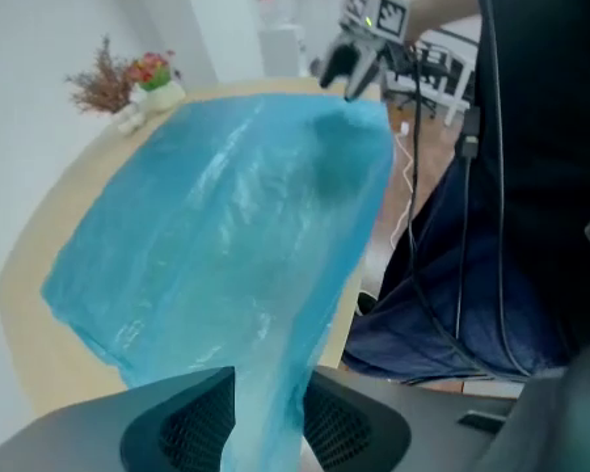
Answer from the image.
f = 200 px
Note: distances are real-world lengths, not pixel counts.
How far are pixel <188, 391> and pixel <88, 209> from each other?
around 47.7 cm
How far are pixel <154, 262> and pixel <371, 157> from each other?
around 34.8 cm
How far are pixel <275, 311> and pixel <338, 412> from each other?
around 12.7 cm
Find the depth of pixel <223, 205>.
around 25.8 cm
